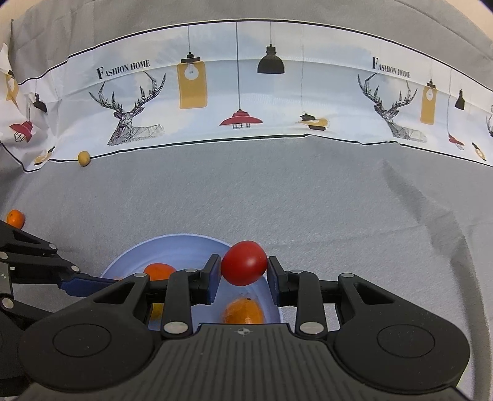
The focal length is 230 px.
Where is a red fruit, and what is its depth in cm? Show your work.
Pixel: (243, 266)
Edge pixels: (227, 280), (260, 247)
Span in pixels = sqrt((260 - 227)^2 + (280 - 247)^2) = 47 px
Real span: about 2.9 cm
Depth = focal length * real span / span in pixels = 230 * 2.9 / 47 = 14.2 cm
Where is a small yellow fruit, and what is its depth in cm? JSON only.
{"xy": [83, 158], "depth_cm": 34.6}
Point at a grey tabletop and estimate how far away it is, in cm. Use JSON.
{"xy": [308, 197], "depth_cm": 30.9}
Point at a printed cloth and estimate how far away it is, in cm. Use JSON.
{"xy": [277, 92], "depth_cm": 44.9}
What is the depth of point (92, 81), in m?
0.382
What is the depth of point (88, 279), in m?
0.136
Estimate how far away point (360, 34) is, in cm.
35.1
